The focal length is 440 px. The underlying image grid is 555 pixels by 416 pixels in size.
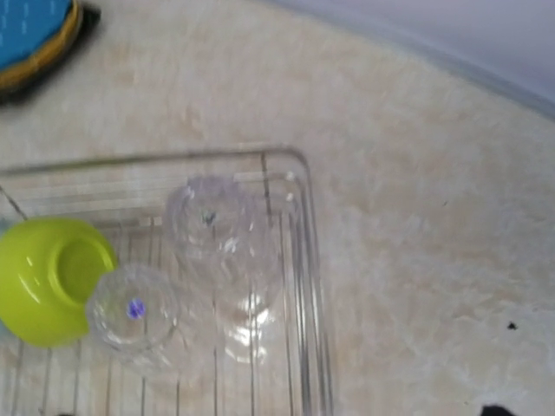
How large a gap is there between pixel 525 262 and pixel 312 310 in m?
0.212

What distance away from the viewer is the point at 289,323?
381 millimetres

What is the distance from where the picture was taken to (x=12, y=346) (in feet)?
1.248

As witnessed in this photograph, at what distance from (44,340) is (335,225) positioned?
0.892ft

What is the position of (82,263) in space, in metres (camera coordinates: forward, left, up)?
(0.327, 0.148, -0.043)

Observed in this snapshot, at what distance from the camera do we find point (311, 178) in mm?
441

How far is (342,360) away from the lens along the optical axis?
0.365 metres

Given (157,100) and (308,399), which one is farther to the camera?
(157,100)

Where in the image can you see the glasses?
[218,230]

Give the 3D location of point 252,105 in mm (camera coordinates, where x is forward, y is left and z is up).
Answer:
(485, 23, 114)

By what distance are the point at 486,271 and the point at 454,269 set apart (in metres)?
0.032

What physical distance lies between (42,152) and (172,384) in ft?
0.998

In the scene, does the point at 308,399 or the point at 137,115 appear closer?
the point at 308,399

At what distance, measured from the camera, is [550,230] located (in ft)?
1.323

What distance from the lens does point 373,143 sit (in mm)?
455

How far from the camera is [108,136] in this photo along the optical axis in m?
0.478

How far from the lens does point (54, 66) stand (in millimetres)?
532

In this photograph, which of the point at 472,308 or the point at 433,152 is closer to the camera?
the point at 472,308
